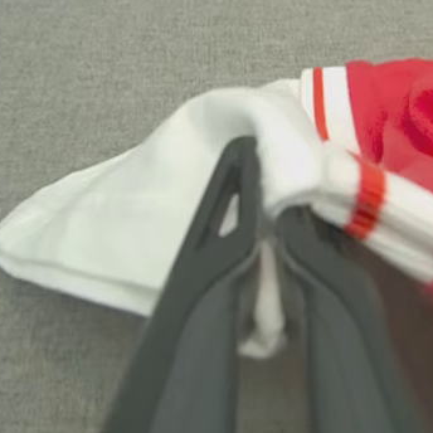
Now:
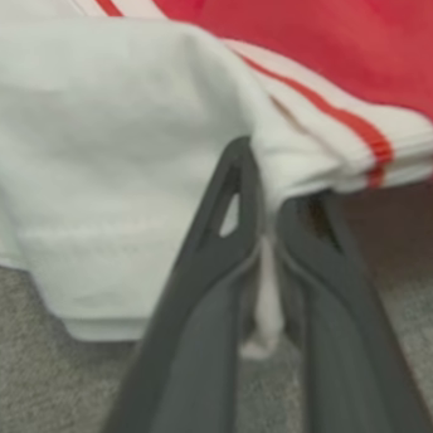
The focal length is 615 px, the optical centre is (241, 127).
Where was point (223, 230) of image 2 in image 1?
on the gripper
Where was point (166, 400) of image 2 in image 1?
on the gripper
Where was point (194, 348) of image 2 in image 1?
on the gripper
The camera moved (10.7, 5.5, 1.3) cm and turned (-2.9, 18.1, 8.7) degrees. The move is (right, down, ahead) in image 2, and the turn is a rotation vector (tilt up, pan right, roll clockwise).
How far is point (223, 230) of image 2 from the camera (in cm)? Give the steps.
Match in image 1: it moves with the camera, so can't triangulate
Depth ~ 8.4 cm
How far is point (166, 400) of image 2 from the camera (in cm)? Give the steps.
Match in image 1: it moves with the camera, so can't triangulate
Depth ~ 6.1 cm
